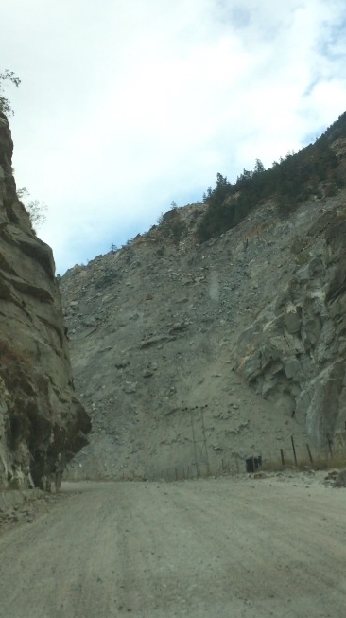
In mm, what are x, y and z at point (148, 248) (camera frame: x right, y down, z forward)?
(-3317, -8326, 78257)

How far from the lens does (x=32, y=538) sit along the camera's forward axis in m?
7.36

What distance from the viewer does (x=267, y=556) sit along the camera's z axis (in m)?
7.43

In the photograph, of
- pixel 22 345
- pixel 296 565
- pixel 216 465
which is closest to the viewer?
pixel 296 565

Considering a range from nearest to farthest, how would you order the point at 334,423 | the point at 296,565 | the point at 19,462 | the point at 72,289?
the point at 296,565
the point at 19,462
the point at 334,423
the point at 72,289

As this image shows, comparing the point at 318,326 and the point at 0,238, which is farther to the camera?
the point at 318,326

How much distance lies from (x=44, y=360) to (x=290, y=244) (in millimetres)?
42491

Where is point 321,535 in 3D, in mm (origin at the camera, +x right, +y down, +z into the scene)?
(2297, 3486, 8807)

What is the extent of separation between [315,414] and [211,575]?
1248 inches

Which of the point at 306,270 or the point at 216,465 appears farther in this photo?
the point at 306,270

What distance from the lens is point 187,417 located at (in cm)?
4590

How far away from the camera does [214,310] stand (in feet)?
192

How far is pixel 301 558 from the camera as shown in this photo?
286 inches

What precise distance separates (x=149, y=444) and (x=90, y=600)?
40.8 meters

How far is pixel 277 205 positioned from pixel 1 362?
57940 mm

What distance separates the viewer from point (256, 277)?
195 ft

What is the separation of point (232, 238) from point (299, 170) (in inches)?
578

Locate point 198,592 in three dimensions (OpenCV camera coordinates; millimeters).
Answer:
(272, 2962, 5963)

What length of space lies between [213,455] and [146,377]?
44.4 feet

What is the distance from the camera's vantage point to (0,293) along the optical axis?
58.5 feet

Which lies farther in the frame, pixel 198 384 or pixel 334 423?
pixel 198 384

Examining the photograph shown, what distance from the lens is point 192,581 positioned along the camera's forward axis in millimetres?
6327

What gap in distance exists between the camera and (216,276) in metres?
64.3
